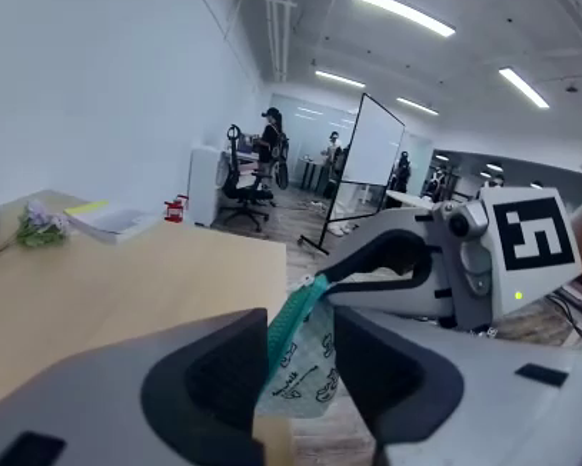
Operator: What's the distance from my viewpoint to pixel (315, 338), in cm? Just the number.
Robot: 15.3
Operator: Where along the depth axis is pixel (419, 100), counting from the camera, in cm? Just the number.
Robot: 436.9
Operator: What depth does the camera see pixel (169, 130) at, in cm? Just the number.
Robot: 147.3
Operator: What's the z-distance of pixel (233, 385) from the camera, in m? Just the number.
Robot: 0.077
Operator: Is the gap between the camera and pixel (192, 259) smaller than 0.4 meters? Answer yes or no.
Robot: no
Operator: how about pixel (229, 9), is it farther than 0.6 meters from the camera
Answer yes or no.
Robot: yes
